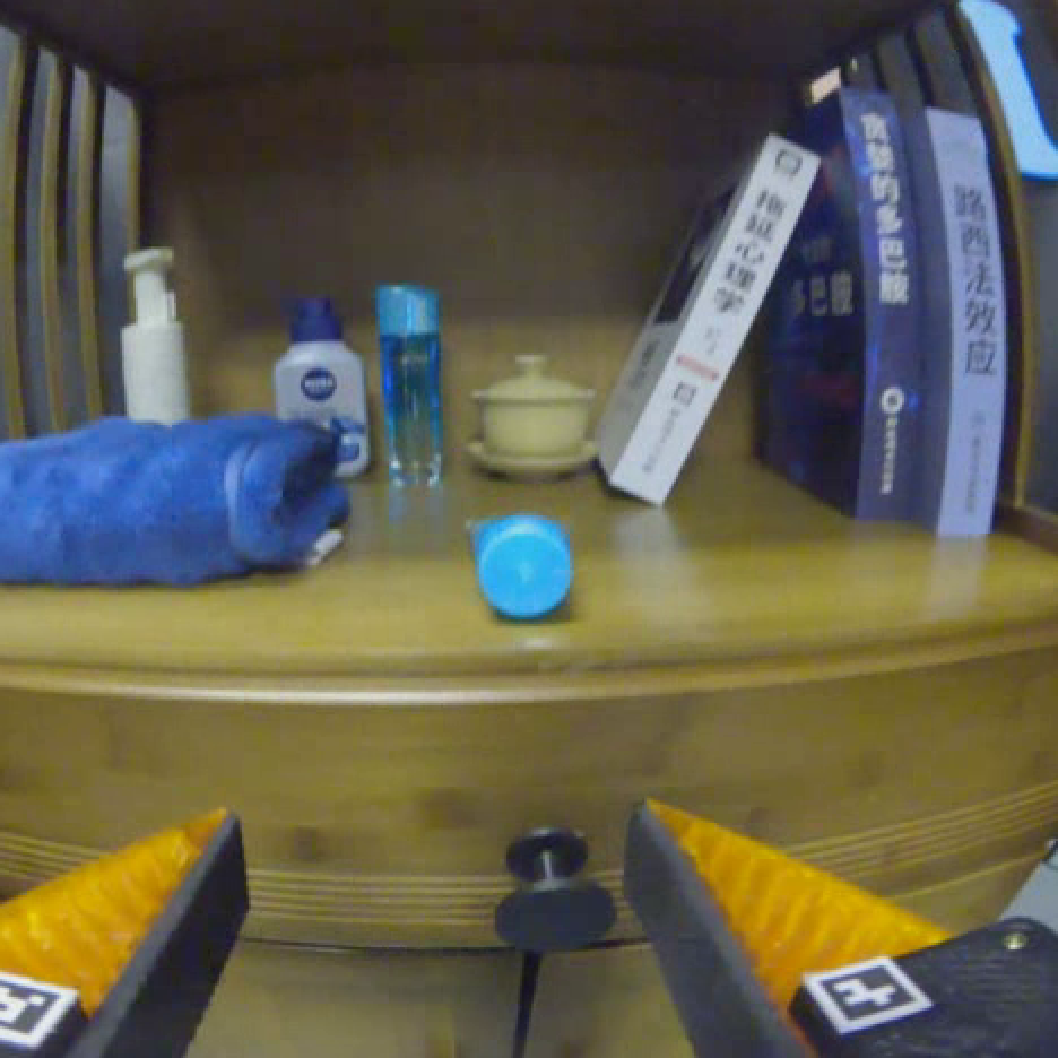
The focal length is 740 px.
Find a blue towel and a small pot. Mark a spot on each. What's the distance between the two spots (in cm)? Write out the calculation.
Blue towel: pixel (127, 500), depth ≈ 27.6 cm
Small pot: pixel (541, 410), depth ≈ 42.9 cm
Gap in the image plane ≈ 19.7 cm
Depth gap = 42.9 - 27.6 = 15.3 cm
Distance = √(gap in the image plane² + depth gap²) = √(19.7² + 15.3²) = 24.9 cm
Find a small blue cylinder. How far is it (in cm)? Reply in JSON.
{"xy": [521, 541], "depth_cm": 23.7}
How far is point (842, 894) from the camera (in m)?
0.099
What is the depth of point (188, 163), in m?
0.492
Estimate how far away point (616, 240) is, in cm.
49.9
